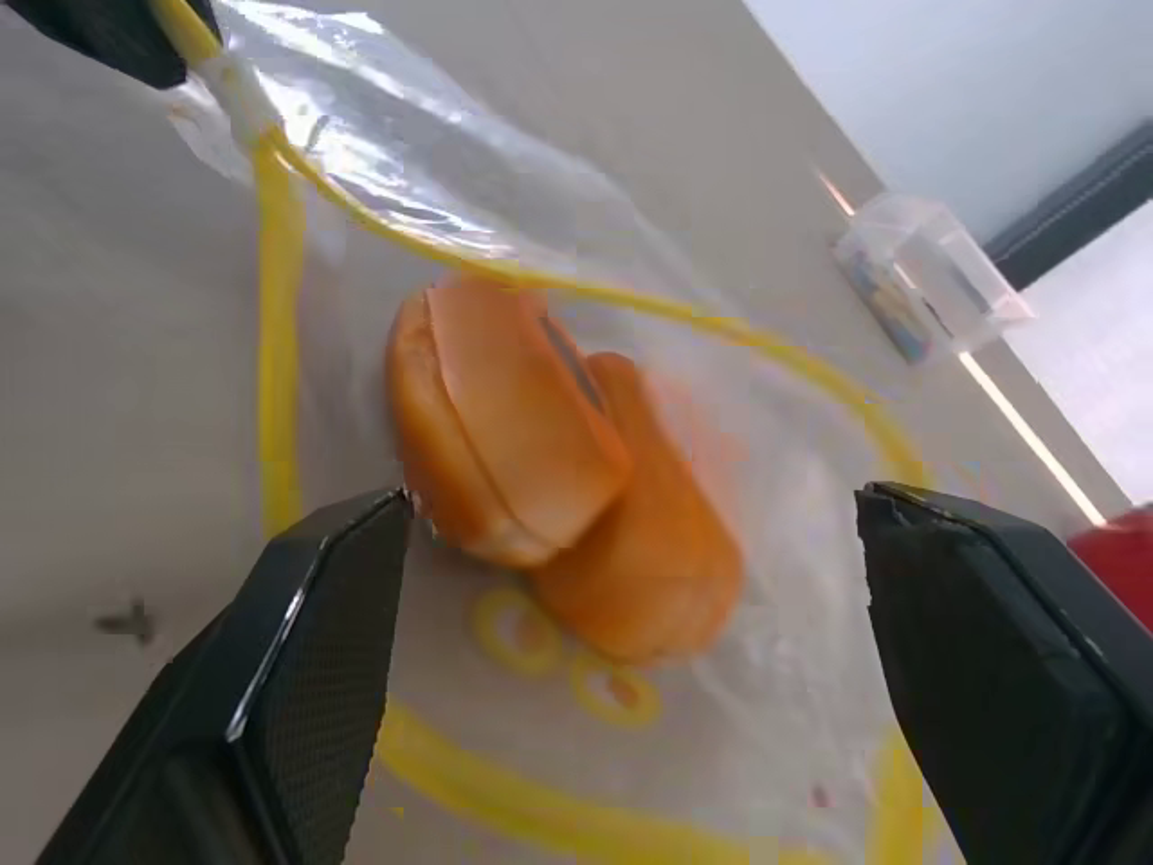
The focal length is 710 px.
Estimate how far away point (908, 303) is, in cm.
41.7
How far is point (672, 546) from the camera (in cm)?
15.5
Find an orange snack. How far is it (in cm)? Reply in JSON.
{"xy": [514, 458], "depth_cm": 14.3}
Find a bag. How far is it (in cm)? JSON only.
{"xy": [478, 658], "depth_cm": 14.8}
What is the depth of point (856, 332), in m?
0.396
